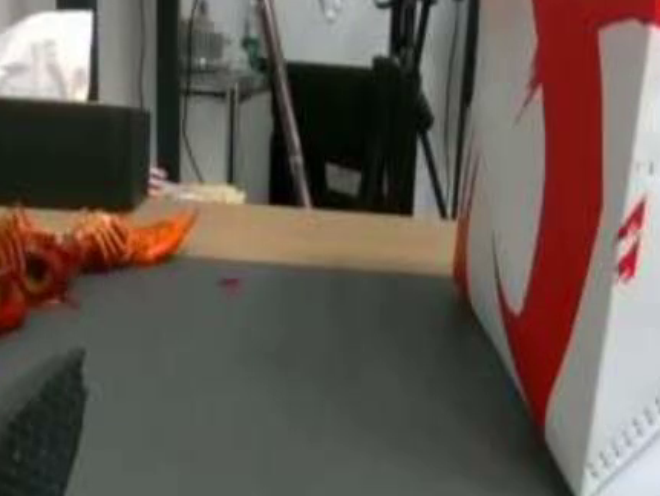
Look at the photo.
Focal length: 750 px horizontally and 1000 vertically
**Depth ordering question: pixel (40, 340) in front of pixel (653, 285) relative to the camera?**
no

**Given pixel (68, 392) and pixel (631, 57), return the one closer to the camera.**
pixel (68, 392)

**Judging by depth only, is pixel (409, 316) nearer to the viewer than pixel (650, 98)?**
no

**Roughly how far is pixel (409, 316) from pixel (313, 75) in the actual scene? No need to be exact.**
238 centimetres

**Depth of pixel (313, 75) from the viewer? No need to be exact.**
281 centimetres

**How much is the distance from pixel (650, 98) to pixel (68, 392)? No need to be exact.**
21 centimetres

**Give me the direct distance from pixel (653, 285) to pixel (40, 340). No need to be exact.**
32 centimetres

